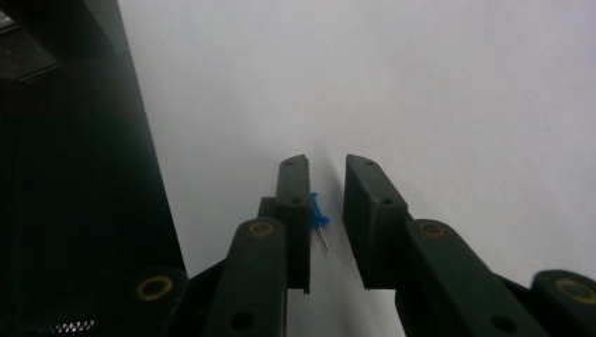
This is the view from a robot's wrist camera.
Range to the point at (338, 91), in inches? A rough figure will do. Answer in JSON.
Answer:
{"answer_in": 5}
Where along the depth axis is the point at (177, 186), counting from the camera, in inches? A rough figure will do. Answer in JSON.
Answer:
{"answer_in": 5}
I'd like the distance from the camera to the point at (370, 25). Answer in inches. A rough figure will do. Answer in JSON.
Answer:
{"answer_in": 5}
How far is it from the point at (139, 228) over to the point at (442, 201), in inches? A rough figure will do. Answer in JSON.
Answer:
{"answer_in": 5}
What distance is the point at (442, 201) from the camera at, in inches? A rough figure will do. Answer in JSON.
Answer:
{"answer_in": 5}
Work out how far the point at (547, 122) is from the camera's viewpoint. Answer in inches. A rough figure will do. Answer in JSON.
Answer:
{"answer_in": 5}
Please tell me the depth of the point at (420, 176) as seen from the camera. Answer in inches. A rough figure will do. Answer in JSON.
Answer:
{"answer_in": 5}
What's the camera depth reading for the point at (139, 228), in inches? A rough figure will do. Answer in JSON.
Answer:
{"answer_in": 5}
